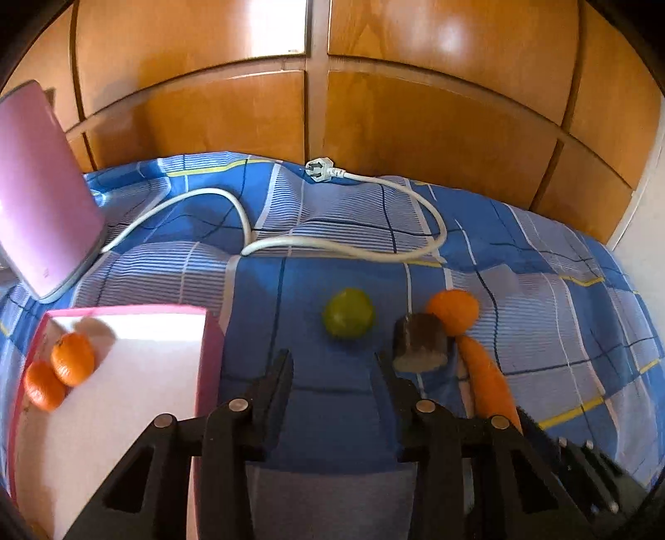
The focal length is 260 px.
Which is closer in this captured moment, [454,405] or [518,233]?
[454,405]

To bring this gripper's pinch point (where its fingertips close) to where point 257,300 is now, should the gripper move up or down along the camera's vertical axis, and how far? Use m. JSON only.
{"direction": "up", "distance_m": 0.027}

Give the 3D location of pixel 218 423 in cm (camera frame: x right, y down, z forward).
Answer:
(-3.4, 4.0, 6.4)

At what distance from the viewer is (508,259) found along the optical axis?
0.229 meters

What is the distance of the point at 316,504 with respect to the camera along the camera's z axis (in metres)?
0.098

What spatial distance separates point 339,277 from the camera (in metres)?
0.187

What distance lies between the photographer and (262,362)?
15.2cm

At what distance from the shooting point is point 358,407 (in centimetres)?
13.8

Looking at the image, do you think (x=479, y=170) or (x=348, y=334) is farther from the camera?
(x=479, y=170)

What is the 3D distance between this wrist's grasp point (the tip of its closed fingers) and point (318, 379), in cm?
2.7

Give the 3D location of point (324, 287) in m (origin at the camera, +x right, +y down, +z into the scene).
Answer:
(-0.004, -0.001, 0.182)

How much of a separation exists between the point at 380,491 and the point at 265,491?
0.062 m

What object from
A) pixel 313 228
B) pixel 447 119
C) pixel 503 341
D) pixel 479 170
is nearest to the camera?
pixel 503 341

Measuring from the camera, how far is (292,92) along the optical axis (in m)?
0.236

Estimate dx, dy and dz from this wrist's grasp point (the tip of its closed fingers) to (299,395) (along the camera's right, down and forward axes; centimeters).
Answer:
(-1.8, 2.8, 1.0)

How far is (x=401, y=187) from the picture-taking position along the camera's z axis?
27.0 centimetres

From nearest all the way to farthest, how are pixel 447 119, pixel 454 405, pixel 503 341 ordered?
pixel 454 405 < pixel 503 341 < pixel 447 119

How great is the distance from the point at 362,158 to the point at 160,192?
0.285 meters

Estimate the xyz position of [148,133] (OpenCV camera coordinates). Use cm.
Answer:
(-26.1, -22.4, 24.4)

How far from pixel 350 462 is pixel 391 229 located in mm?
198

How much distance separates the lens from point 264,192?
0.867 ft

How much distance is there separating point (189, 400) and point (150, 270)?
11.7cm

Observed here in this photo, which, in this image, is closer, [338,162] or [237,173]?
[237,173]

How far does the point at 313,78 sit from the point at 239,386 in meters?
0.322

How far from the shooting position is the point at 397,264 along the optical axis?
0.203m

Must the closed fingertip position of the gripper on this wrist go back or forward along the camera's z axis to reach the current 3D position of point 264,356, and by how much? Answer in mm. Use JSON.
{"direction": "forward", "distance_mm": 24}

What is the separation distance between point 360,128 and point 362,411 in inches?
12.03
